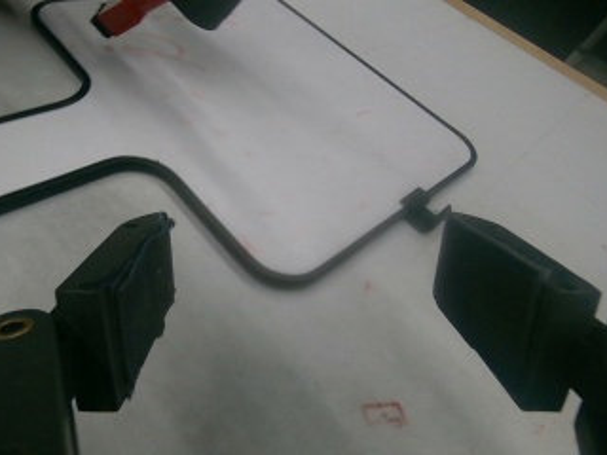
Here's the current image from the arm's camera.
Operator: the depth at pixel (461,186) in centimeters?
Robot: 21.8 centimeters
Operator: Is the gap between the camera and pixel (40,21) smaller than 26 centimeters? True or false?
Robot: True
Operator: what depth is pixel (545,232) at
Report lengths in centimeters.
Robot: 21.5 centimeters
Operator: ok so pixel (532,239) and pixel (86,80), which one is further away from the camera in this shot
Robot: Pixel (532,239)
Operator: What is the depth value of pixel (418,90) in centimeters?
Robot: 26.9 centimeters
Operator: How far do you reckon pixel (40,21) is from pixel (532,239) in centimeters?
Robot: 26.5 centimeters
